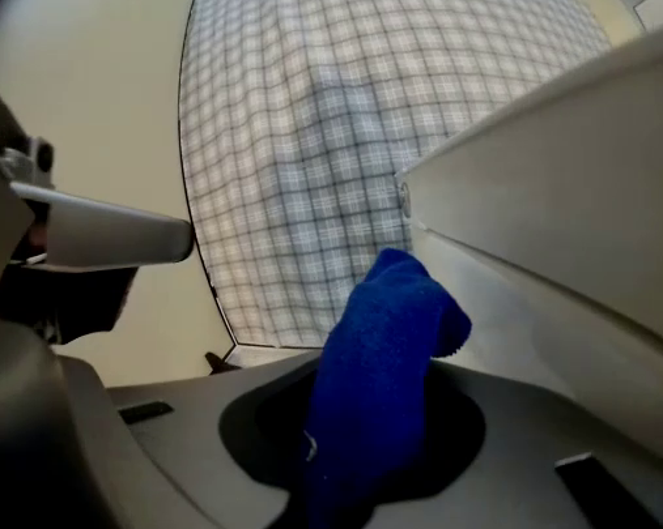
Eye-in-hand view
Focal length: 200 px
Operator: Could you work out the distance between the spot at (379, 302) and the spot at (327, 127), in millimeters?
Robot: 446 millimeters.
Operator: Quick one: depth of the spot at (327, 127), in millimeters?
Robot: 386 millimeters.
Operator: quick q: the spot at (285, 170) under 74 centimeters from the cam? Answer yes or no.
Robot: Yes.
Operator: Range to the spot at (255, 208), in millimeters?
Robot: 501 millimeters.
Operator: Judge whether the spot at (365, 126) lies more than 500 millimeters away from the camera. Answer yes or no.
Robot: No.
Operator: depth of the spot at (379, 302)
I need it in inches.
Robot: 3.1 inches.
